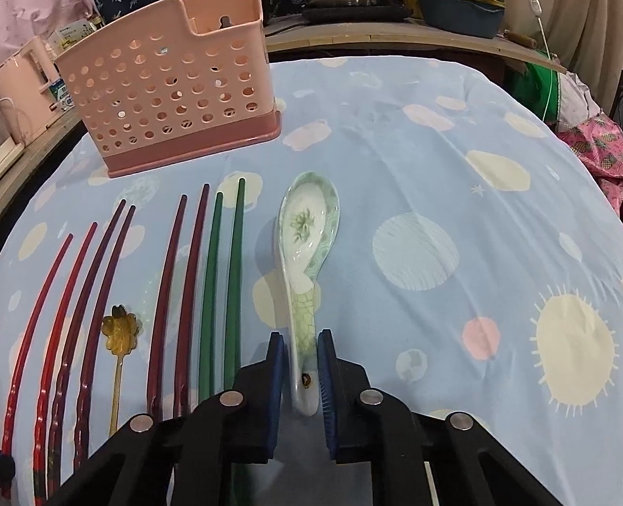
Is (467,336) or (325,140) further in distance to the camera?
(325,140)

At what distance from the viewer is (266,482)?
88 millimetres

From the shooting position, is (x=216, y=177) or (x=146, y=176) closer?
(x=216, y=177)

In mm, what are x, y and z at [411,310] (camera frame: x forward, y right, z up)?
(126, 45, -26)

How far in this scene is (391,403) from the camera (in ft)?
0.239

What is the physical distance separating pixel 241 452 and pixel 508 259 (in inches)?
6.02

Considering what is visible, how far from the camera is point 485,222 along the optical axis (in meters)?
0.152

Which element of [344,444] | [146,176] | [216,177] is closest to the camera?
[344,444]

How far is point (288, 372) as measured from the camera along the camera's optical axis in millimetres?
115

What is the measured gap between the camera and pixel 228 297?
143mm

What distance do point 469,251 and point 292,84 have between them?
0.292m

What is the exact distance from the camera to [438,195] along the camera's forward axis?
0.168 meters

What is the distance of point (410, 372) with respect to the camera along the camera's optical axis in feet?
0.358

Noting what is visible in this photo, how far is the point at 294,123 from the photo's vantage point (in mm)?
249

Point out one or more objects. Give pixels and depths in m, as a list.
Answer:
- pink perforated utensil holder [172,93]: 0.193 m

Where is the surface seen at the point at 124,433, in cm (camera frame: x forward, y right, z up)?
(5.5, -4.9, -4.7)

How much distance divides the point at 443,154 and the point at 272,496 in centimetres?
22.9
